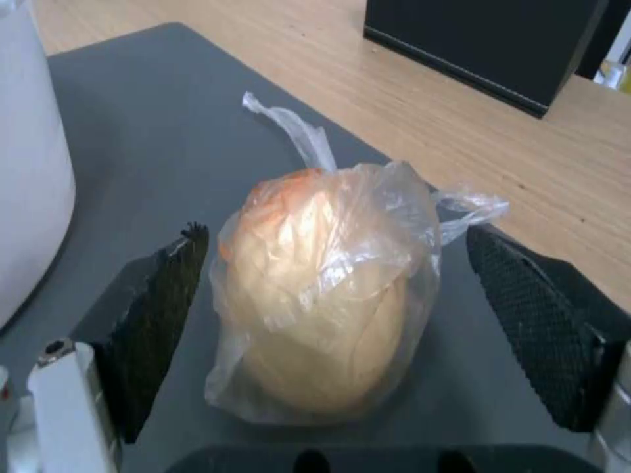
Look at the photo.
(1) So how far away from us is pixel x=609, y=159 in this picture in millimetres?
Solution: 215 millimetres
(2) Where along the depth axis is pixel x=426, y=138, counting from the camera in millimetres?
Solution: 222 millimetres
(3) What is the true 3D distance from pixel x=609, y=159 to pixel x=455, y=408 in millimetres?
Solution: 196 millimetres
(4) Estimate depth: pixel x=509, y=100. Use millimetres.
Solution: 259 millimetres
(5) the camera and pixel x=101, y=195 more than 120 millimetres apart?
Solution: yes
